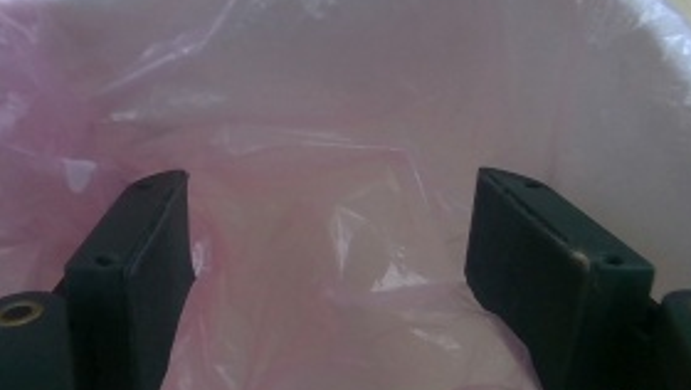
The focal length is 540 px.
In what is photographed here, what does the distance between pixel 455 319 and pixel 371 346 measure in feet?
0.122

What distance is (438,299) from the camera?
0.234 metres

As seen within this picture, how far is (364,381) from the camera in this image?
0.226m

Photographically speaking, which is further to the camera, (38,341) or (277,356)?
(277,356)

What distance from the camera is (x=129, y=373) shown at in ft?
0.225

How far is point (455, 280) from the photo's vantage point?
235 mm

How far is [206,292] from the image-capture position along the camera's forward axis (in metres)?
0.216

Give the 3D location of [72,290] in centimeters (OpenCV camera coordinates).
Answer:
(-3.5, 1.2, 6.5)

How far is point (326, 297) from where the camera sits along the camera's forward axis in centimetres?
22.9

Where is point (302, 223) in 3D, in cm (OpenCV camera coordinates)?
(-1.9, 1.2, 22.8)

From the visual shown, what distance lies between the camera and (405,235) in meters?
0.233

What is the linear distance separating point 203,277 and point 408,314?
87 millimetres

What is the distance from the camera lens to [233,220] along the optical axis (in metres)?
0.220

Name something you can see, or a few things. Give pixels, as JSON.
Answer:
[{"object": "pink bin liner", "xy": [277, 154]}]

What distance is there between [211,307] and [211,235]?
29 mm
